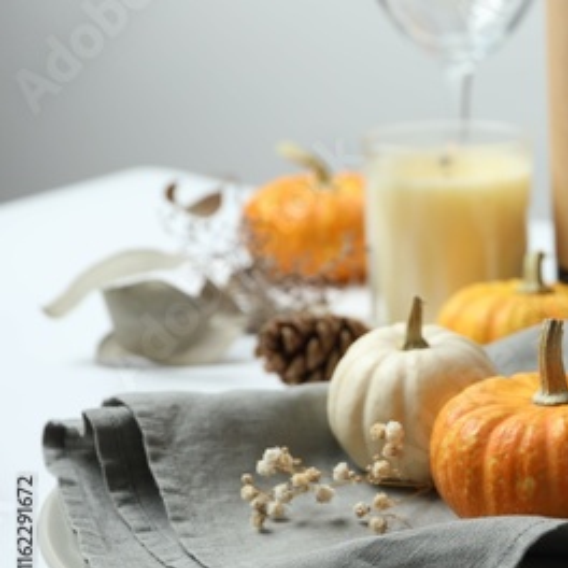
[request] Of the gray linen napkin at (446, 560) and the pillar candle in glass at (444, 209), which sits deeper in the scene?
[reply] The pillar candle in glass
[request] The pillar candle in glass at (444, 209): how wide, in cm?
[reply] 8.0 cm
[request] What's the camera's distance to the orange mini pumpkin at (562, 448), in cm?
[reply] 79.6 cm
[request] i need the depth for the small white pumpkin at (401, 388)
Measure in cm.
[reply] 87.5 cm
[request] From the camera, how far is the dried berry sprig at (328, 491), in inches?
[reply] 32.8 in
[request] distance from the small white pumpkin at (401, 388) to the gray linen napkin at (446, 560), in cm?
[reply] 13.6 cm
